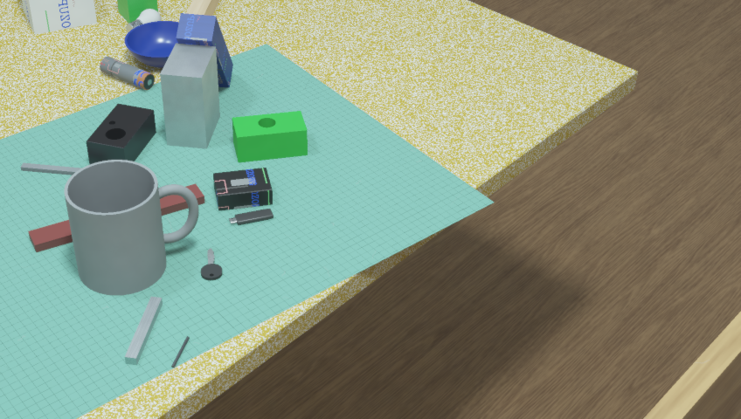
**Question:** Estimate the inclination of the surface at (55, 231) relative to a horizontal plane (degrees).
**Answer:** 0

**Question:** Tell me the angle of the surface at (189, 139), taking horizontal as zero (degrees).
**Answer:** 90

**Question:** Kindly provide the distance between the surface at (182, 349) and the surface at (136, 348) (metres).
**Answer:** 0.04

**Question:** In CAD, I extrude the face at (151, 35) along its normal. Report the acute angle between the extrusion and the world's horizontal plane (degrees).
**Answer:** 35

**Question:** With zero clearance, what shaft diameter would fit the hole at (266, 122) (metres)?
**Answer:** 0.02

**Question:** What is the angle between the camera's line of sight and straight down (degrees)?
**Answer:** 52

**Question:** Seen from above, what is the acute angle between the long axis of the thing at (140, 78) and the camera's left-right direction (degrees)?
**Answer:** 33

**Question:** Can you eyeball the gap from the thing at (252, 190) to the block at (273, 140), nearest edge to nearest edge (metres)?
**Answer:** 0.04

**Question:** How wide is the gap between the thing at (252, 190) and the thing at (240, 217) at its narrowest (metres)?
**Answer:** 0.01

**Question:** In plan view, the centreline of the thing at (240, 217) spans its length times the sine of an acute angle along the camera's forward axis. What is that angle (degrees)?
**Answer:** 20

